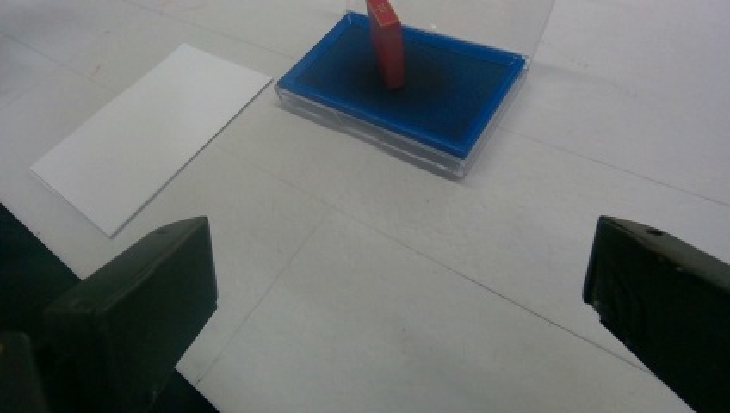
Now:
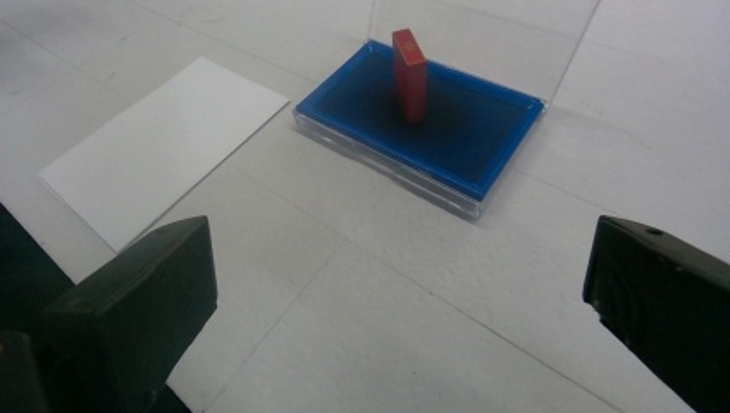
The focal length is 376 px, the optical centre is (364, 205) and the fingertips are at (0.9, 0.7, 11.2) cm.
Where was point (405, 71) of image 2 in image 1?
[380, 34]
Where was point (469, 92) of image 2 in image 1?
[449, 53]
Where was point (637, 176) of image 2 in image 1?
[624, 125]
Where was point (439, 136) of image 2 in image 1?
[421, 100]
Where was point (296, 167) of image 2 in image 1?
[281, 142]
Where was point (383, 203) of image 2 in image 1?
[368, 170]
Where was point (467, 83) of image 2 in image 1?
[447, 45]
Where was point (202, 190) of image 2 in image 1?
[190, 171]
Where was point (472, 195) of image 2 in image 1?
[457, 154]
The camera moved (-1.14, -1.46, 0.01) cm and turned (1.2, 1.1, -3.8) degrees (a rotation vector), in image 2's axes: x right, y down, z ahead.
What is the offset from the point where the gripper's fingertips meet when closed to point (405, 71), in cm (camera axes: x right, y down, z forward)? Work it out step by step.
Match in image 1: (380, 34)
Lens distortion: small
Without the rotation = (380, 34) rotated by (-1.2, -1.1, 3.8) degrees = (384, 45)
Parallax in y = 45 - 71 = -26 px
Pixels from centre = 45 - 205 = -160 px
Depth = (focal length * move down - pixels from centre * move ahead) / parallax = (376 * (-1.46) - (-160) * 0.01) / (-26) = (-548.96 - (-1.6)) / (-26) = -547.36 / (-26) = 21.1 cm
Right of the camera = (x - centre x) * depth / focal length = (405 - 364) * 21.1 / 376 = 2.3 cm
Down from the camera = (y - centre y) * depth / focal length = (71 - 205) * 21.1 / 376 = -7.5 cm
From the fingertips = (right, down, depth) - fingertips = (2.3, -7.5, 21.1) - (0.9, 0.7, 11.2) = (1.4, -8.2, 9.9) cm
If I closed now, would that point be between the fingertips? no
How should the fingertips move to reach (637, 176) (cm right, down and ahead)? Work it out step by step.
Match in image 1: (624, 125)
Lens distortion: small
Without the rotation = (624, 125) rotated by (-1.2, -1.1, 3.8) degrees = (617, 151)
Parallax in y = 151 - 176 = -25 px
Pixels from centre = 151 - 205 = -54 px
Depth = (focal length * move down - pixels from centre * move ahead) / parallax = (376 * (-1.46) - (-54) * 0.01) / (-25) = (-548.96 - (-0.54)) / (-25) = -548.42 / (-25) = 21.9 cm
Right of the camera ≈ 16.1 cm
Down from the camera ≈ -1.7 cm
From the fingertips = (right, down, depth) - fingertips = (16.1, -1.7, 21.9) - (0.9, 0.7, 11.2) = (15.2, -2.4, 10.7) cm
If I closed now, would that point be between the fingertips? no
